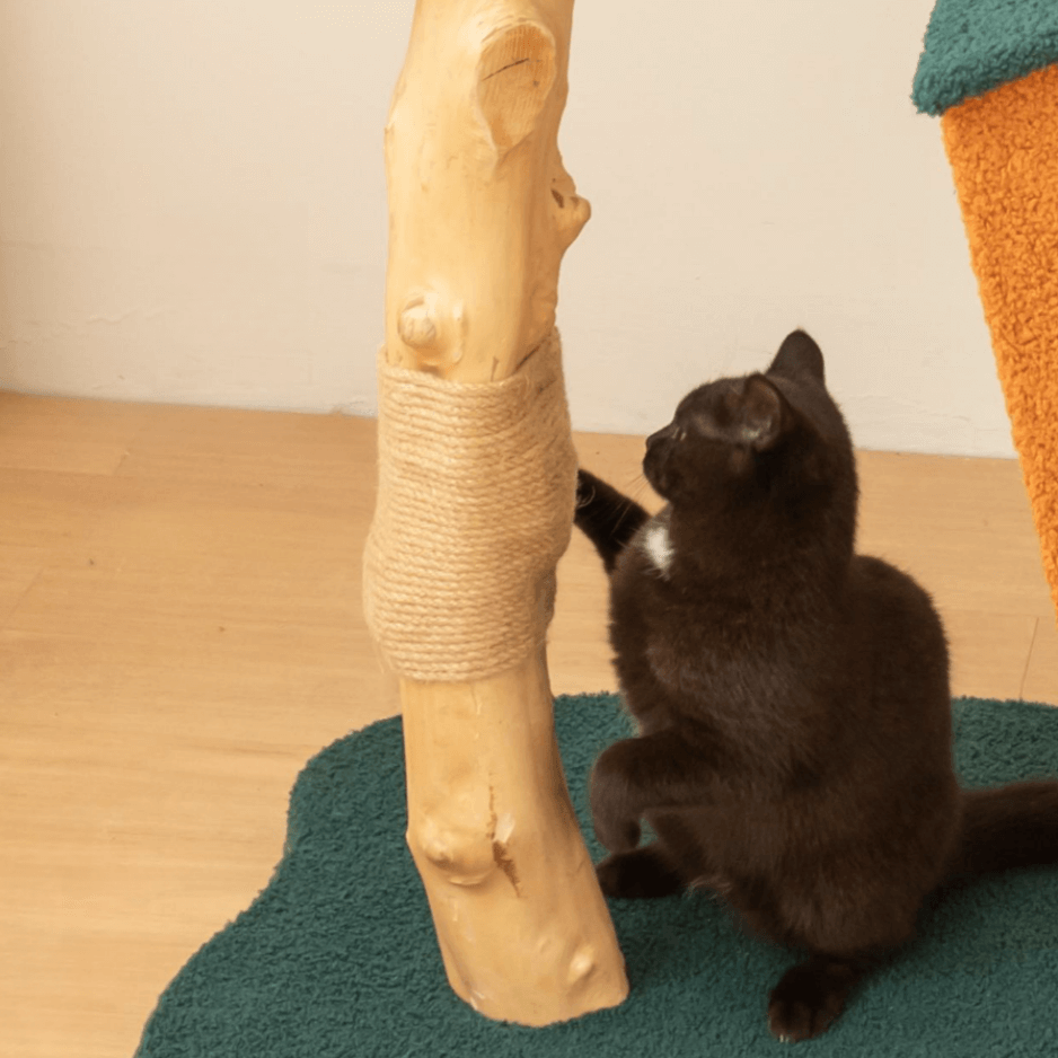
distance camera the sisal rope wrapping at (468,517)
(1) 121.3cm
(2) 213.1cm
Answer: 1
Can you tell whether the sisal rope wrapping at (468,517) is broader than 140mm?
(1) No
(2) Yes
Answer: 1
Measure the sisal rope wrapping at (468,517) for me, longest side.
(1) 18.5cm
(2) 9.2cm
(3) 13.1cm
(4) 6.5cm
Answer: 1
